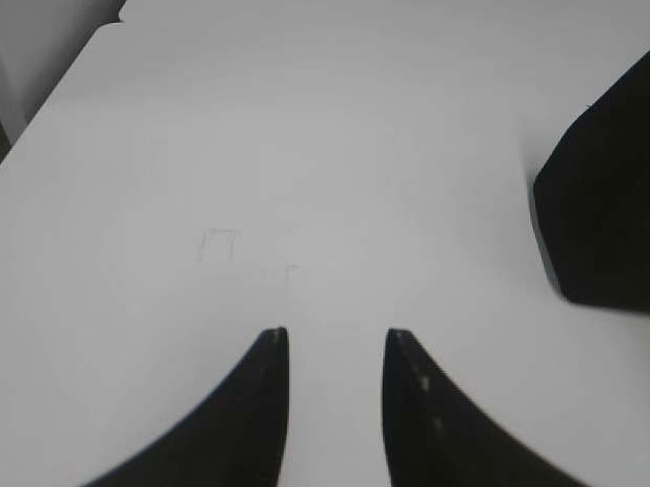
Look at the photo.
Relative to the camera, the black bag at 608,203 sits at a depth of 31.2 centimetres.
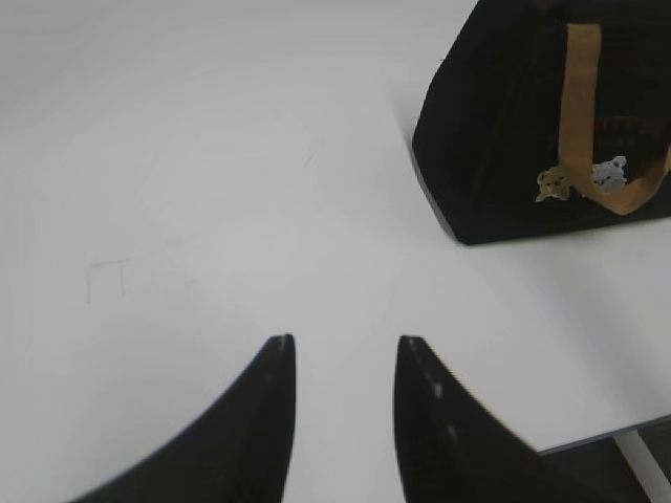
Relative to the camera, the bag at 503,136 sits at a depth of 33.0 centimetres.
